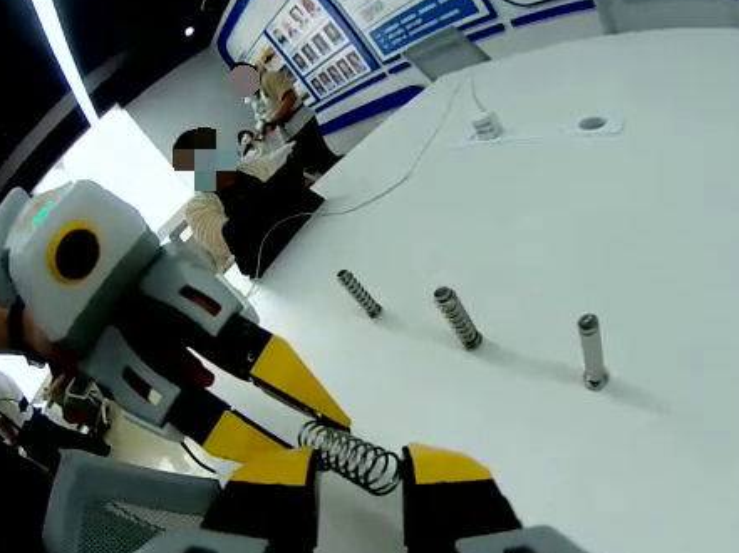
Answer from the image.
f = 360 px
If I'm looking through this camera, how far away is the spring located at (357,292)? Answer: 1.1 ft
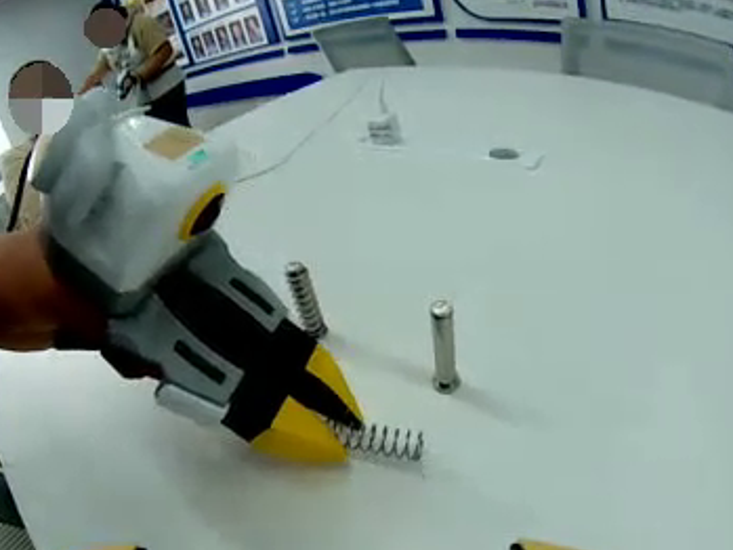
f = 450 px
If I'm looking through this camera, how far away is the pin located at (444,343)? Answer: 0.7 ft
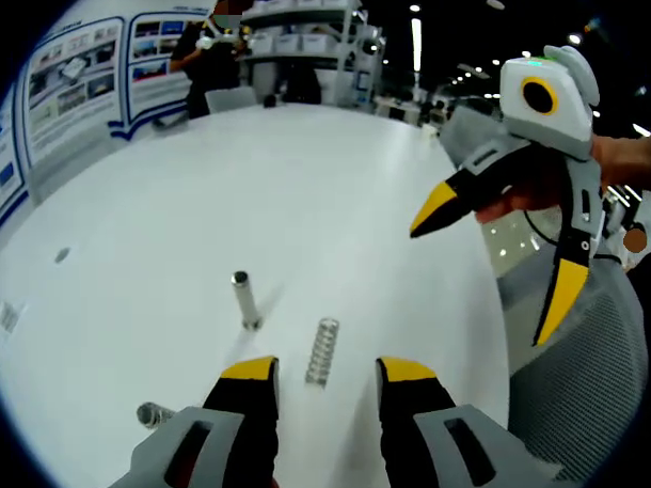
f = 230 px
If I'm looking through this camera, how far away is the surface at (149,238)? Answer: 0.7 ft
